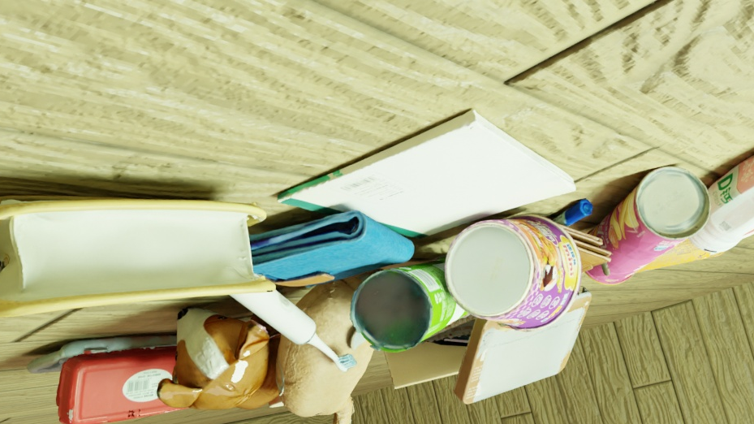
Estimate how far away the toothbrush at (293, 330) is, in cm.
62.6
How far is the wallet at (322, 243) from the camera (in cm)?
59.0
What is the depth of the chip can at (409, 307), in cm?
70.9
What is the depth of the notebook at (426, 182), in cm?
55.4
